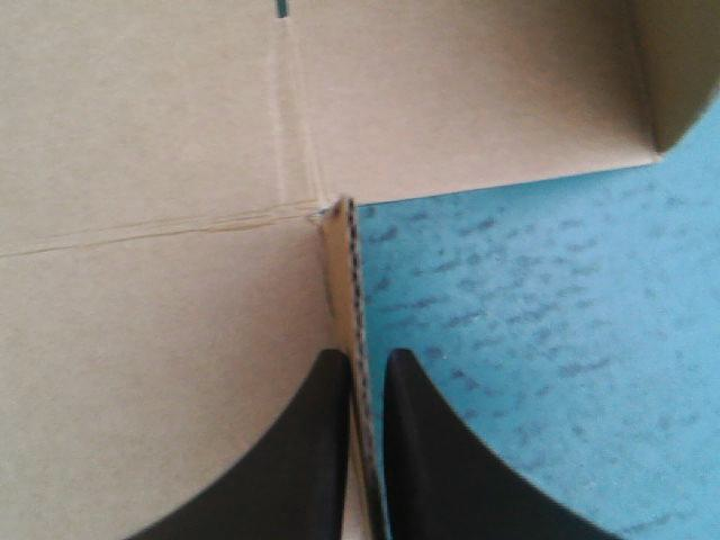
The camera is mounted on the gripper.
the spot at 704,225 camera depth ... 166 mm
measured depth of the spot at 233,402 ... 165 mm
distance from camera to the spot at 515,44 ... 169 mm
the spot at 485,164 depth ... 167 mm
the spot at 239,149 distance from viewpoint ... 169 mm
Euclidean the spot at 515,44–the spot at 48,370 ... 170 mm
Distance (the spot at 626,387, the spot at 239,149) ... 135 mm
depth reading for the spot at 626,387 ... 164 mm
